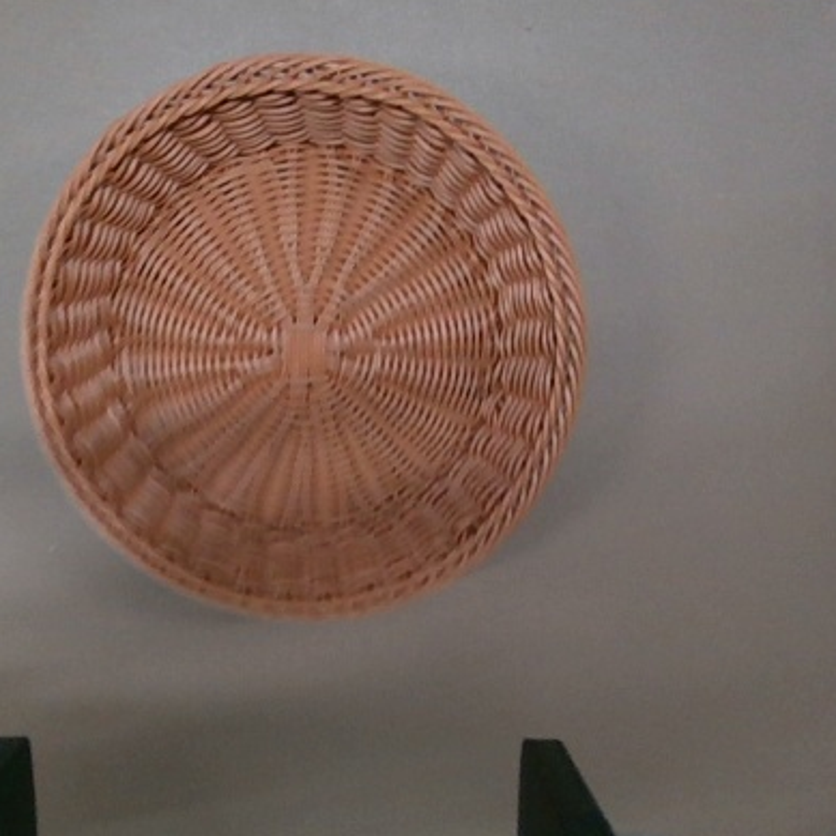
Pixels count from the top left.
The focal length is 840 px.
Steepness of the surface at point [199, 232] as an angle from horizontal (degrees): 4°
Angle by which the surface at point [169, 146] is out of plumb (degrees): 31°
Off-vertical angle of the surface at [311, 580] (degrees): 29°
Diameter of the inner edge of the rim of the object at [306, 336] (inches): 11 inches
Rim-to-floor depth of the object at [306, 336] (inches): 2 inches
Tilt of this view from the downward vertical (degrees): 14°
